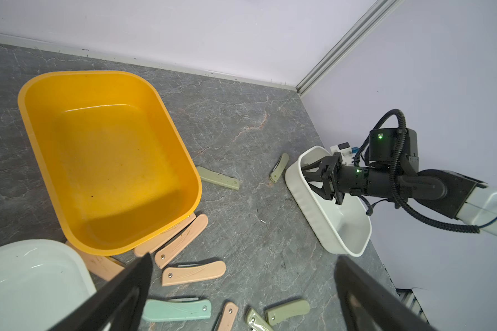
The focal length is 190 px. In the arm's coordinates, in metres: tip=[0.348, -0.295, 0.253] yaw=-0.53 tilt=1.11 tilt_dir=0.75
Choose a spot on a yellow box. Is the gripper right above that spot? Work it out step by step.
Yellow box: at (106, 73)
Spot straight below the gripper: (155, 281)
Error right in the image ≈ -0.141 m
Error up in the image ≈ 0.255 m
Image right, in the arm's axes = (cos(yaw), sin(yaw)) = (cos(-0.53), sin(-0.53)) = (0.863, -0.506)
Image up, in the arm's axes = (-sin(yaw), cos(yaw)) = (0.506, 0.863)
Move = error right * image right + error up * image up = -0.141 * (0.863, -0.506) + 0.255 * (0.506, 0.863) = (0.007, 0.291) m
Target = tip + move = (0.348, -0.295) + (0.007, 0.291) = (0.355, -0.004) m
Length of the move = sqrt(0.007^2 + 0.291^2) = 0.291 m
Lined up (within 0.02 m)? 0.291 >= 0.02, so no
